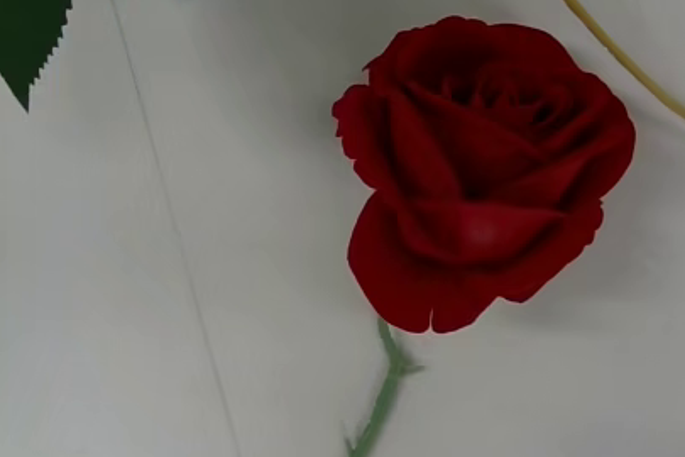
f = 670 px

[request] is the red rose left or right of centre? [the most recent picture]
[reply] right
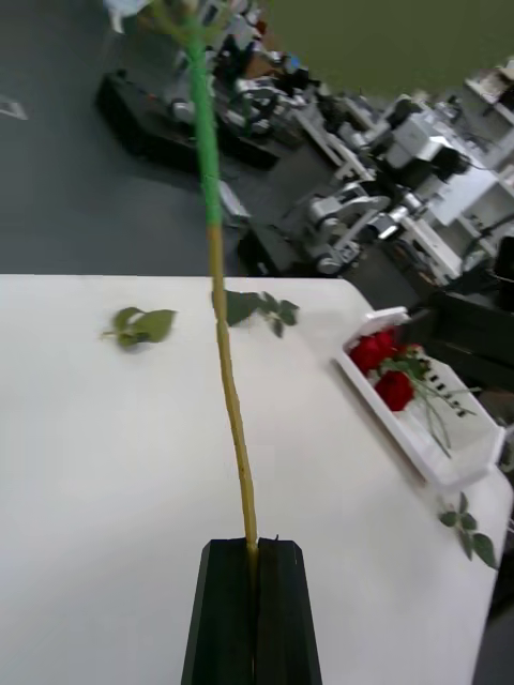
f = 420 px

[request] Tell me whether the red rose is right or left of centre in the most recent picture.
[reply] right
